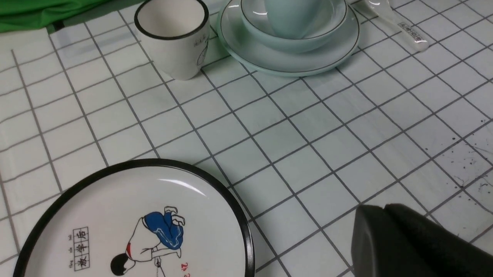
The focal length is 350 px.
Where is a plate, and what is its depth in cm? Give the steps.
Location: (148, 220)
Endpoints: (41, 217), (245, 217)
Size in pixels = 245 − 41 = 204 px
Physical size ≈ 17.5 cm
Depth = focal length × physical size / size in pixels = 350 × 17.5 / 204 = 30.0 cm
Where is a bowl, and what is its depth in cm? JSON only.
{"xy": [331, 15], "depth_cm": 42.1}
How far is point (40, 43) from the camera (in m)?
0.448
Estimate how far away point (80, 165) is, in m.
0.352
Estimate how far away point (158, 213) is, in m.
0.317
